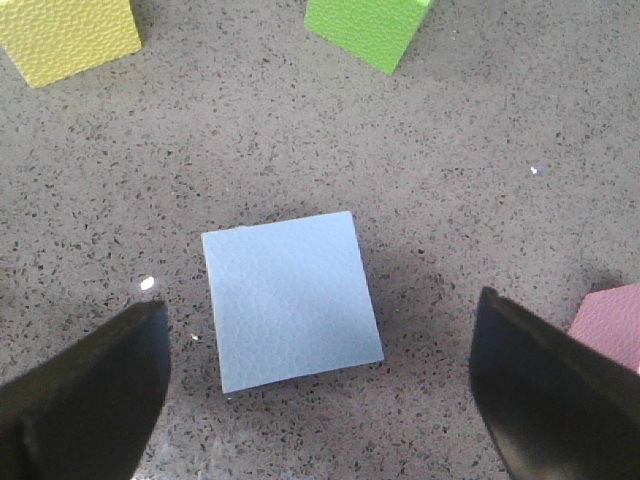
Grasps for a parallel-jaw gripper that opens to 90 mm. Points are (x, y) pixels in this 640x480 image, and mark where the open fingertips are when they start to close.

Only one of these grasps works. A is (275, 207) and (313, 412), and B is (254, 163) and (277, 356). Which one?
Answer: A

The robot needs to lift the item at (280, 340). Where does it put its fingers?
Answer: [[187, 322], [373, 289]]

